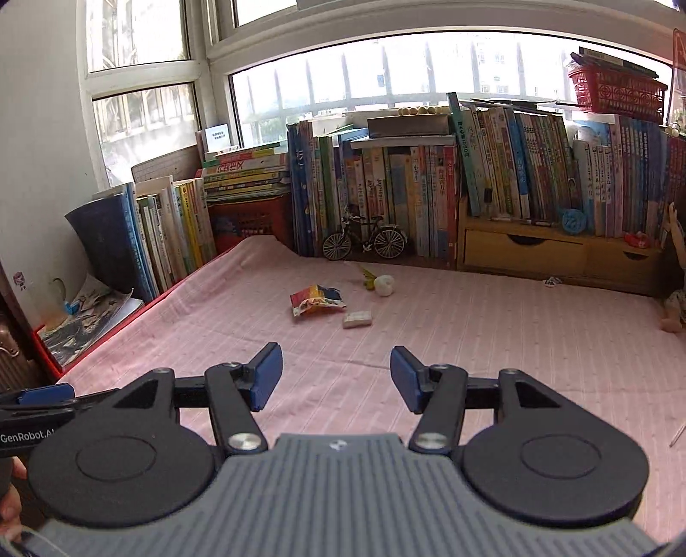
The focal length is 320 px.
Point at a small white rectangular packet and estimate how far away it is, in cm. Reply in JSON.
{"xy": [357, 319], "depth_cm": 46.3}
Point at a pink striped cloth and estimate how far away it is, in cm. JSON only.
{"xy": [471, 343], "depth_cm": 40.2}
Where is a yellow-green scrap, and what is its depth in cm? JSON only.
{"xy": [368, 277], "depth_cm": 56.5}
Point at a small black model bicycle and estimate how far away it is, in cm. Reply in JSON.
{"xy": [364, 241], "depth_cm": 67.5}
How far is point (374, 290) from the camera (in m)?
0.552
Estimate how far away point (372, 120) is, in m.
0.577
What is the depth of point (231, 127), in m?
0.910
